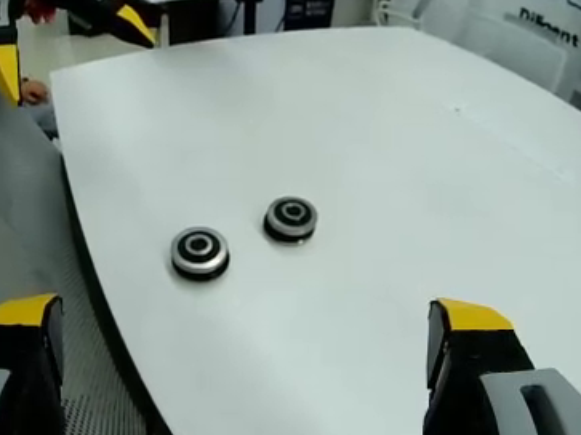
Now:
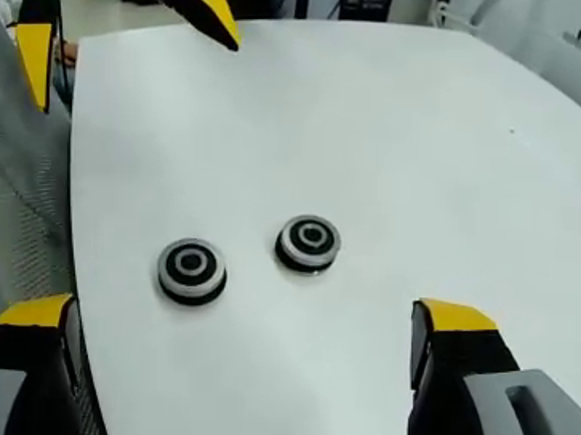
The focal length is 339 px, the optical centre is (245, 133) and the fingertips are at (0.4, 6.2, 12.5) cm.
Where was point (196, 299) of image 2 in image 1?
[206, 275]
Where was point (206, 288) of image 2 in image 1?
[213, 264]
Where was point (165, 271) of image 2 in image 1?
[178, 254]
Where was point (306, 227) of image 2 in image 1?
[287, 206]
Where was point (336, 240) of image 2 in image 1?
[314, 213]
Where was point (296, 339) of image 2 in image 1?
[296, 297]
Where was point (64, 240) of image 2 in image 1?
[69, 243]
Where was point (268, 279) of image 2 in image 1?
[261, 251]
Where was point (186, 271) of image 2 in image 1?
[196, 252]
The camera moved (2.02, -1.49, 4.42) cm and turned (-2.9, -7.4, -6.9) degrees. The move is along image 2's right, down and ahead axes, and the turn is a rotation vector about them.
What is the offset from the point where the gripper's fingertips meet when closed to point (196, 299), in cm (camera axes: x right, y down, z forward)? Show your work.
Match in image 1: (206, 275)
Lens distortion: too large to triangulate
Estimated depth: about 18.1 cm
Right of the camera: about -2.9 cm
Down from the camera: about 9.8 cm
From the fingertips = (right, down, depth) - fingertips = (-2.9, 9.8, 18.1) - (0.4, 6.2, 12.5) = (-3.3, 3.6, 5.6) cm
Is that point where the fingertips would close? no
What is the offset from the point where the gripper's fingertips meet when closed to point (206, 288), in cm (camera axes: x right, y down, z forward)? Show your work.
Match in image 1: (213, 264)
Lens distortion: too large to triangulate
Estimated depth: about 18.2 cm
Right of the camera: about -2.3 cm
Down from the camera: about 9.0 cm
From the fingertips = (right, down, depth) - fingertips = (-2.3, 9.0, 18.2) - (0.4, 6.2, 12.5) = (-2.7, 2.8, 5.7) cm
Is that point where the fingertips would close? no
